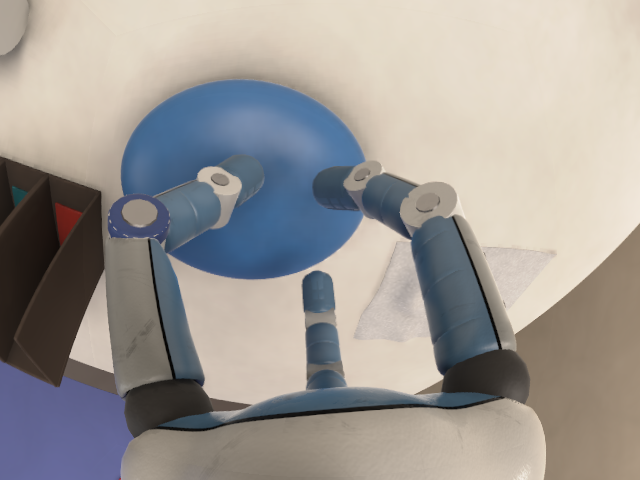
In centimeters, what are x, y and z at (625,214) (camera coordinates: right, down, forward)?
(42.7, -3.6, 26.7)

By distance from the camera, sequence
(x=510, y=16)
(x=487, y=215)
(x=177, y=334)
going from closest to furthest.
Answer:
(x=177, y=334)
(x=510, y=16)
(x=487, y=215)

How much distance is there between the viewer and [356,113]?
0.184 m

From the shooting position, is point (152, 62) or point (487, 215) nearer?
point (152, 62)

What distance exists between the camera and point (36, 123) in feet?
0.496

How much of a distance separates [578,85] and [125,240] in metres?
0.304

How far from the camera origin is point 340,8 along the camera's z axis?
0.447ft

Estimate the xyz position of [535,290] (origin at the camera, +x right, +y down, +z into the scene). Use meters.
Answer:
(0.316, 0.074, 0.361)

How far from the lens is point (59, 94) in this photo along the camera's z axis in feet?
0.467

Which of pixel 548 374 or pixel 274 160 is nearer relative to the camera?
pixel 274 160

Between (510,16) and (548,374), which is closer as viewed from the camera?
(510,16)

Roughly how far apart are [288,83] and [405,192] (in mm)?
122

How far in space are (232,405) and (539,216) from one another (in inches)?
84.09

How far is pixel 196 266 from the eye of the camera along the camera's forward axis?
0.621 feet

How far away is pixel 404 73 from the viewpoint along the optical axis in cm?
16.5

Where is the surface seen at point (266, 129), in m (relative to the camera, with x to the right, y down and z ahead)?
(-0.027, -0.056, 0.144)

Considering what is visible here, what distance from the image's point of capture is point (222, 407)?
5.855 feet

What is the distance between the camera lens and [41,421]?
518 mm

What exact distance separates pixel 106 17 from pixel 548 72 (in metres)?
0.306

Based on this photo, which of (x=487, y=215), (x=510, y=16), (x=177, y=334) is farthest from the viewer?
(x=487, y=215)

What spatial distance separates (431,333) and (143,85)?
0.206 meters

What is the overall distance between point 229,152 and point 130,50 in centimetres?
10.5

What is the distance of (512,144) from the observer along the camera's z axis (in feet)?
0.661
